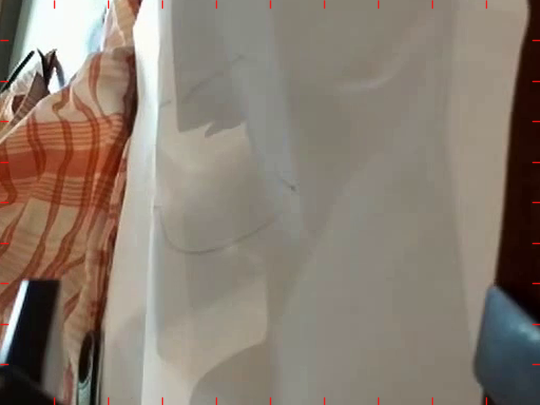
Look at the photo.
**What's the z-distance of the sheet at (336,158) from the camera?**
10.2 inches

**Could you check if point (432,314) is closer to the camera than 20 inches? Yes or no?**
yes

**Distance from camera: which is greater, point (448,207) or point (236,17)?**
point (236,17)

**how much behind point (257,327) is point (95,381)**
5.9 inches

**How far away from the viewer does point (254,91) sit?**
11.8 inches

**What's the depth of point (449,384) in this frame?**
7.8 inches

